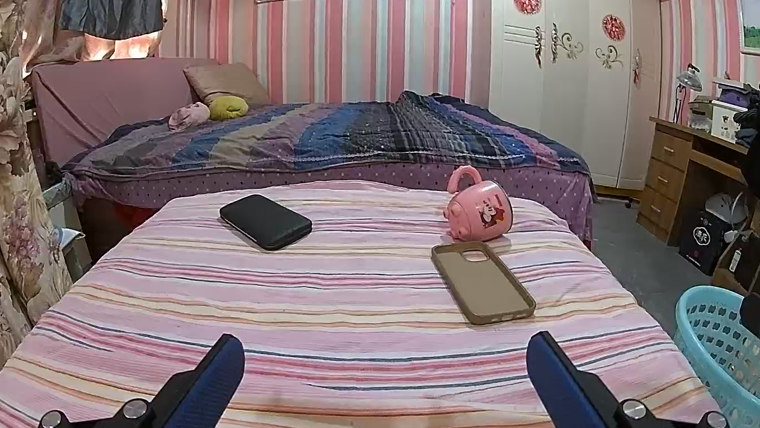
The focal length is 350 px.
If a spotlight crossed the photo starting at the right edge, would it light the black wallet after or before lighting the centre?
after
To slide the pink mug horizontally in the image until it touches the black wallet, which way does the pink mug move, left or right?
left
